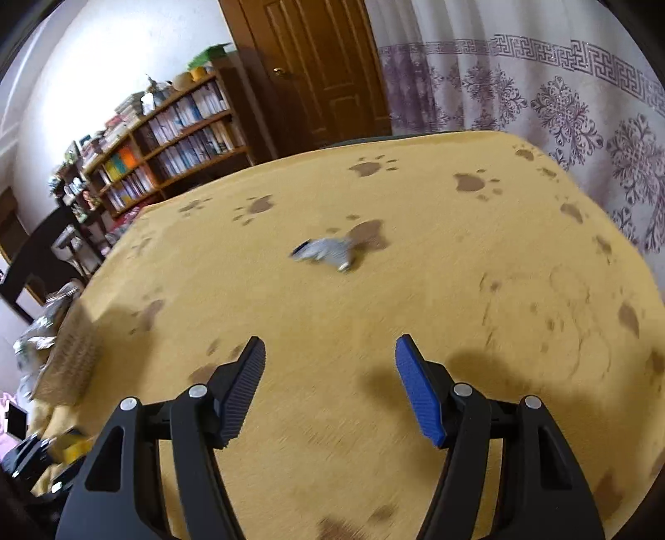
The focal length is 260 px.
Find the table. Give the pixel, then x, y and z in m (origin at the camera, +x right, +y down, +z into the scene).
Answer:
[457,291], at (0.089, 0.012, 0.162)

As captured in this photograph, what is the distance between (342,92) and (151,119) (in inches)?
50.18

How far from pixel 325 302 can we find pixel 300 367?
0.053 metres

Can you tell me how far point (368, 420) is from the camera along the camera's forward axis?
0.124m

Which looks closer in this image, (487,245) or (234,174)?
(487,245)

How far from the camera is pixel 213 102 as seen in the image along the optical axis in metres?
1.143

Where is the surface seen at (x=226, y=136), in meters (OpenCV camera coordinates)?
(-0.624, -0.830, 1.294)

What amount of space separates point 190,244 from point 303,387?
255 millimetres

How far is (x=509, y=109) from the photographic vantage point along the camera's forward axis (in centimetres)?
34.3

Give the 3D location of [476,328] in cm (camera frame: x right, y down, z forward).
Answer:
(9.3, 3.4, 14.1)

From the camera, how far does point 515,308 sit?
0.455 ft

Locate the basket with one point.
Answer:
(71, 357)

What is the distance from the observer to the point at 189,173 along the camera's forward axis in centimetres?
146.4

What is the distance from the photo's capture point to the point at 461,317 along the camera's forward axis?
0.488 ft

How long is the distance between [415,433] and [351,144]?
40.1 cm

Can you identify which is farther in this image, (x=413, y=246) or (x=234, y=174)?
(x=234, y=174)

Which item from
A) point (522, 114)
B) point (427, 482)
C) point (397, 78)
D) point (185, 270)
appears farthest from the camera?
point (397, 78)

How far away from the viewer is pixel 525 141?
27.4 centimetres

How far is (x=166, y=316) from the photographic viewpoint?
0.225 m
